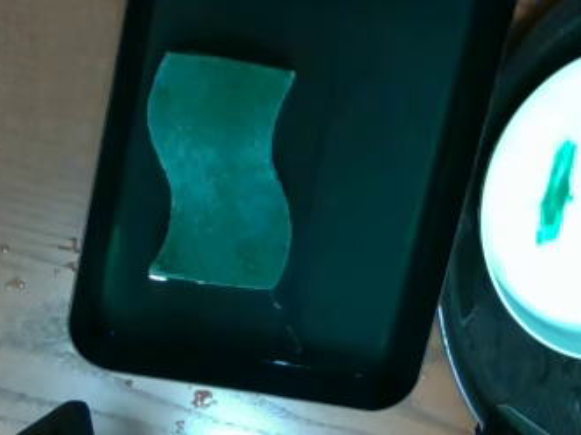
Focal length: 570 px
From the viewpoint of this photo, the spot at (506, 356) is 357 mm away.
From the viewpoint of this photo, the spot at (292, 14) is 313 mm away.
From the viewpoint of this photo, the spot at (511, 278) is 346 mm away.
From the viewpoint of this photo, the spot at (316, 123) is 322 mm away.
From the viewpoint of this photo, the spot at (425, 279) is 329 mm away.
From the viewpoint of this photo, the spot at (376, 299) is 340 mm away.
